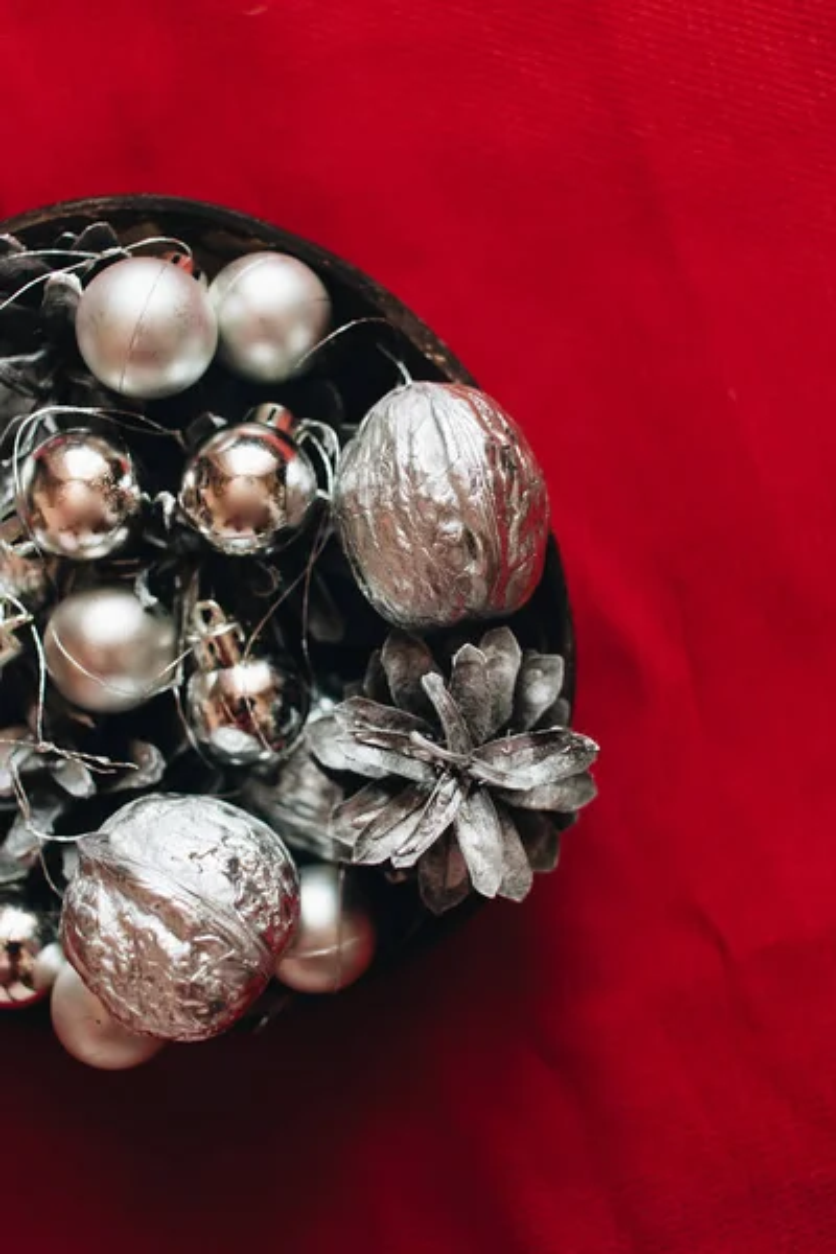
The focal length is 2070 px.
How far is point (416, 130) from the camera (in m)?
0.438
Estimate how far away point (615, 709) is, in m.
0.433
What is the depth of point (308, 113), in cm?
43.8
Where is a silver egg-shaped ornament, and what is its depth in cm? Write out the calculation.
Pixel: (442, 506)
Opposite edges: (419, 383), (462, 619)
Size in the image = sqrt((462 - 419)^2 + (619 - 383)^2) = 240 px
Actual size: about 4.0 cm
Distance = focal length * actual size / size in the image = 2070 * 4.0 / 240 = 34.5 cm
